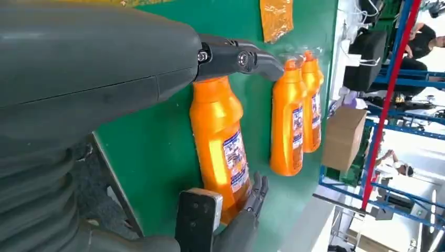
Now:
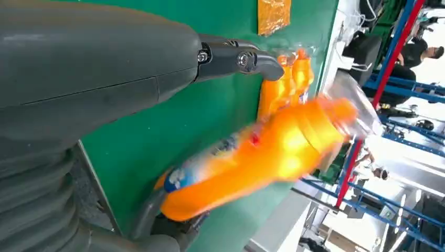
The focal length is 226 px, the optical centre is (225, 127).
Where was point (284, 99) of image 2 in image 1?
[296, 102]
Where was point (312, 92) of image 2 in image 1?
[323, 92]
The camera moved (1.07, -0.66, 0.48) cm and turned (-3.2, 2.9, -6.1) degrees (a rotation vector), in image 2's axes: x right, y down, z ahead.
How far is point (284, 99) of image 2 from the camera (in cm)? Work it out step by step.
Same point in image 1: (296, 102)
Lens distortion: small
Corrected for the turn = (296, 102) rotated by (3.2, -2.9, 6.1) degrees = (287, 97)
Disparity in x = 287 - 284 = 3 px, too small to triangulate
Depth ≈ 50.2 cm
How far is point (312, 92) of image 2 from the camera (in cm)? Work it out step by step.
Same point in image 1: (323, 92)
Lens distortion: small
Corrected for the turn = (323, 92) rotated by (3.2, -2.9, 6.1) degrees = (314, 90)
Disparity in x = 314 - 312 = 2 px, too small to triangulate
Depth ≈ 81.7 cm
